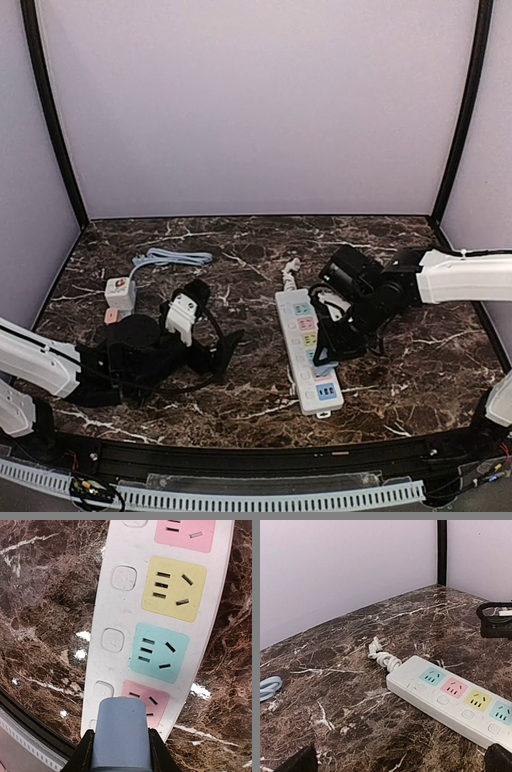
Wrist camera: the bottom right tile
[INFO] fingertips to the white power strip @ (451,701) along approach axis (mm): 162
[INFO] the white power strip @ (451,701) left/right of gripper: right
